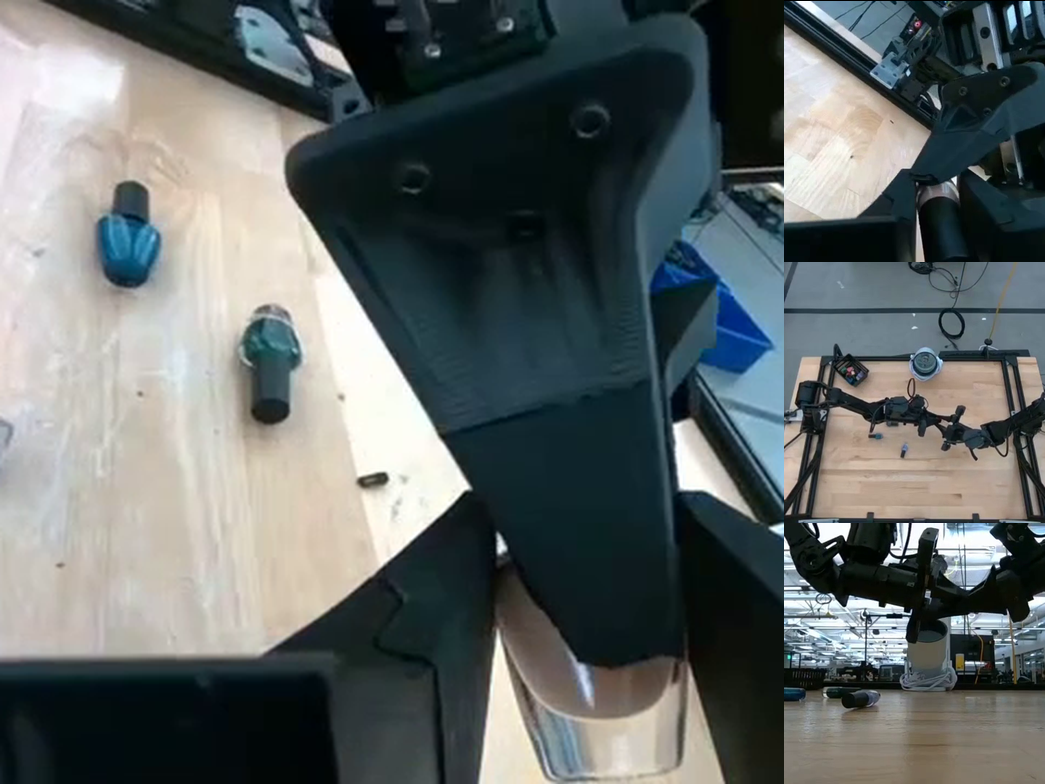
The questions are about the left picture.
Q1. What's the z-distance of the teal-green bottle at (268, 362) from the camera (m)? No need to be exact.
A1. Depth: 0.31 metres.

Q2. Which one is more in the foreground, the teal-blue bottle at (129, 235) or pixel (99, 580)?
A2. It's pixel (99, 580).

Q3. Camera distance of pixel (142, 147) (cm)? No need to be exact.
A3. About 41 centimetres.

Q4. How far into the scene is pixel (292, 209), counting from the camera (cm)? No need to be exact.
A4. Looks like 44 centimetres.

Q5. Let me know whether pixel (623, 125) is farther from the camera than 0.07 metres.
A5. yep

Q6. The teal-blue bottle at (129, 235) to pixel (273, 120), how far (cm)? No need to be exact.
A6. About 23 centimetres.

